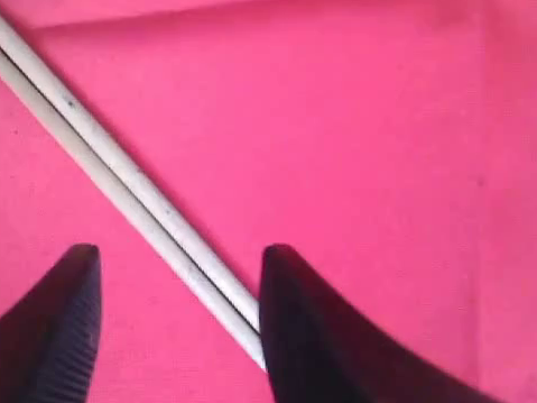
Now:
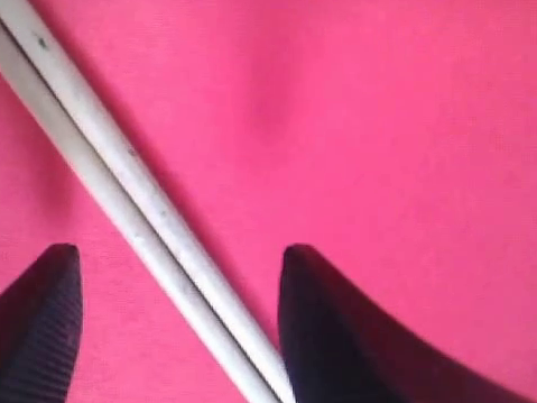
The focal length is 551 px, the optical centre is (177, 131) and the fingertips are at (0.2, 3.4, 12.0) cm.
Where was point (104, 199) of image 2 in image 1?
[124, 207]
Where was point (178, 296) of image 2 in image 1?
[186, 276]
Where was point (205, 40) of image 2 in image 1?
[178, 88]
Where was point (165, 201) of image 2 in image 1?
[167, 203]
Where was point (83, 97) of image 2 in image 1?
[101, 137]
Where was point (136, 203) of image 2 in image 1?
[146, 207]
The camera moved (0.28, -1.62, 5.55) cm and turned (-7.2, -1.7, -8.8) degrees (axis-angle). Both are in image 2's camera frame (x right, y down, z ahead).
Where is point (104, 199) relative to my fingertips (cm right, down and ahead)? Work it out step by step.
In image 1: (124, 207)
Lens distortion: small
Corrected for the turn = (124, 207) rotated by (7.2, 1.7, 8.8) degrees = (135, 130)
Disparity in y = 130 - 199 = -69 px
Pixels from centre = 130 - 131 = -1 px
Depth = (focal length · move down - pixels from centre · move ahead) / disparity = (551 · (-1.62) - (-1) · 5.55) / (-69) = (-892.62 - (-5.55)) / (-69) = -887.07 / (-69) = 12.9 cm
Right of the camera = (x - centre x) · depth / focal length = (104 - 177) · 12.9 / 551 = -1.7 cm
Down from the camera = (y - centre y) · depth / focal length = (199 - 131) · 12.9 / 551 = 1.6 cm
Offset = (right, down, depth) - fingertips = (-1.7, 1.6, 12.9) - (0.2, 3.4, 12.0) = (-1.9, -1.8, 0.9) cm
Would the fingertips close on that exact spot? maybe
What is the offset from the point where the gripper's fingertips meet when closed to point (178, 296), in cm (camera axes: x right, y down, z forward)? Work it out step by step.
In image 1: (186, 276)
Lens distortion: small
Corrected for the turn = (186, 276) rotated by (7.2, 1.7, 8.8) degrees = (185, 205)
Disparity in y = 205 - 296 = -91 px
Pixels from centre = 205 - 131 = 74 px
Depth = (focal length · move down - pixels from centre · move ahead) / disparity = (551 · (-1.62) - 74 · 5.55) / (-91) = (-892.62 - 410.7) / (-91) = -1303.32 / (-91) = 14.3 cm
Right of the camera = (x - centre x) · depth / focal length = (178 - 177) · 14.3 / 551 = 0.0 cm
Down from the camera = (y - centre y) · depth / focal length = (296 - 131) · 14.3 / 551 = 4.3 cm
Offset = (right, down, depth) - fingertips = (0.0, 4.3, 14.3) - (0.2, 3.4, 12.0) = (-0.2, 0.9, 2.3) cm
Would the fingertips close on that exact spot? no
